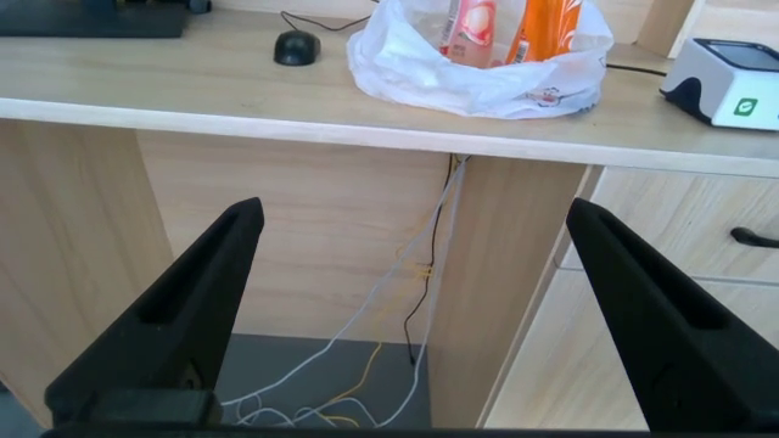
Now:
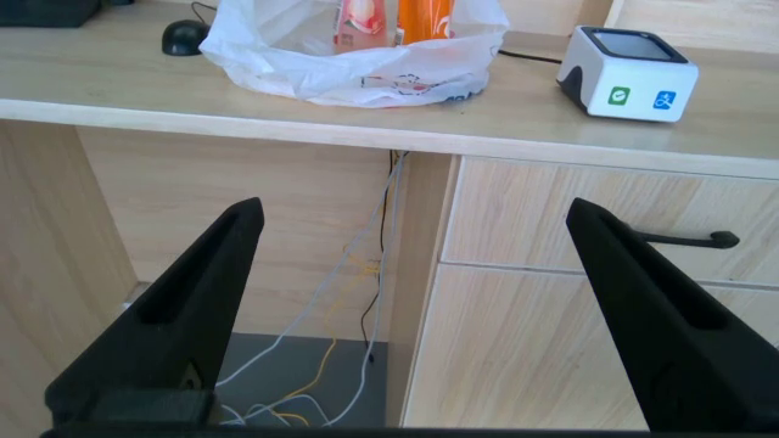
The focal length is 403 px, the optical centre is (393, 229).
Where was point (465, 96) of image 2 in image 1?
[589, 107]
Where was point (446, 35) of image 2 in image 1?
[570, 48]
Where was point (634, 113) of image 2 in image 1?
[759, 124]
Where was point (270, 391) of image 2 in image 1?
[317, 394]
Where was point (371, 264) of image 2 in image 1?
[420, 268]
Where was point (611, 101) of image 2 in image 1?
[737, 112]
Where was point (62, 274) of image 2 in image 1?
[122, 279]
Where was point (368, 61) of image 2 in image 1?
[531, 76]
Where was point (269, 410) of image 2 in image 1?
[317, 413]
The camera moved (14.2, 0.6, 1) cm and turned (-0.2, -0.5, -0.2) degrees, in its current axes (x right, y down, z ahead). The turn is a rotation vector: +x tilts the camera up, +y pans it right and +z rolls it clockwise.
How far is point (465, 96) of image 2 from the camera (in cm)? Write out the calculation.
Same point in image 1: (589, 107)
Lens distortion: small
With the camera's turn undone = (589, 107) rotated by (0.2, 0.5, 0.2) degrees = (594, 106)
Shift in x = 594 - 465 = 129 px
Pixels from centre = 594 - 393 = 201 px
Depth = (focal length · move right - pixels from centre · move ahead) / shift = (403 · 14.2 - 201 · 1) / 129 = (5722.6 - 201) / 129 = 5521.6 / 129 = 42.8 cm
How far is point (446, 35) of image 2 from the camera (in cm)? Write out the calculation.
Same point in image 1: (570, 48)
Lens distortion: small
With the camera's turn undone = (570, 48) rotated by (0.2, 0.5, 0.2) degrees = (575, 46)
Shift in x = 575 - 446 = 129 px
Pixels from centre = 575 - 393 = 182 px
Depth = (focal length · move right - pixels from centre · move ahead) / shift = (403 · 14.2 - 182 · 1) / 129 = (5722.6 - 182) / 129 = 5540.6 / 129 = 43.0 cm
